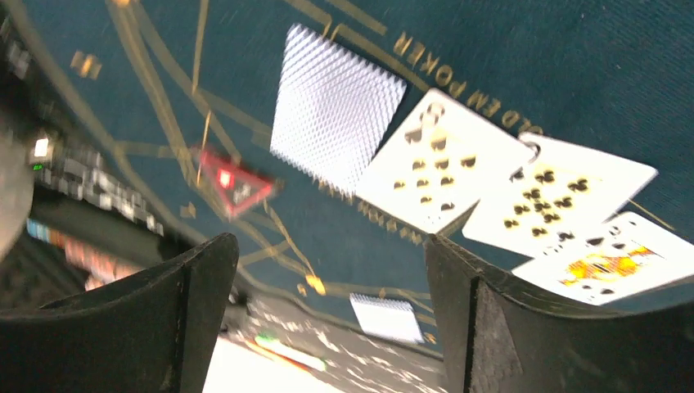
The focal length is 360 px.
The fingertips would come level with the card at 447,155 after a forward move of 57 mm.
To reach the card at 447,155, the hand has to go right.
